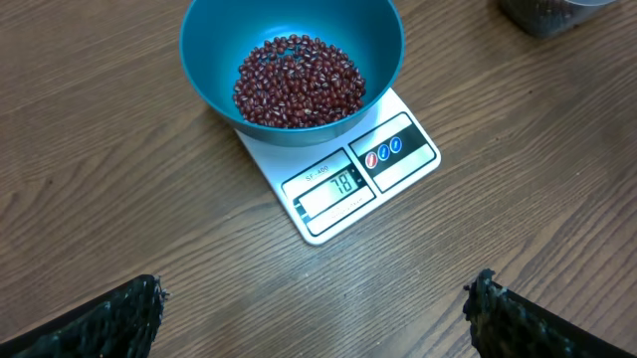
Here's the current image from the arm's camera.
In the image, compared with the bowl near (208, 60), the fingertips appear lower.
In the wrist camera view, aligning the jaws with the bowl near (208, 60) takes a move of 9.1 cm to the left and 4.4 cm up.
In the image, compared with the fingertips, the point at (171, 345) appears lower.
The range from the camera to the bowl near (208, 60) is 26.4 cm.
